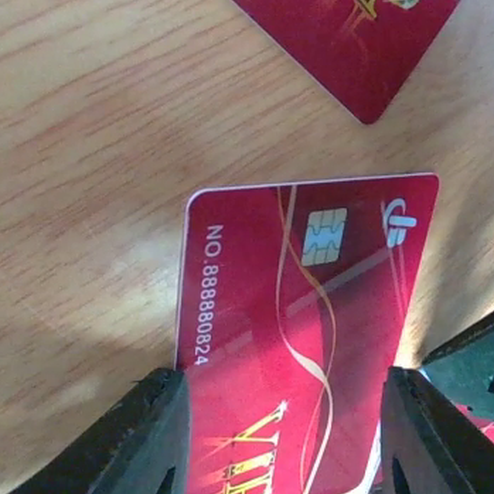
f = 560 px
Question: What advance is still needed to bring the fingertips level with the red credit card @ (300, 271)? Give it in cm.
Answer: 1.5

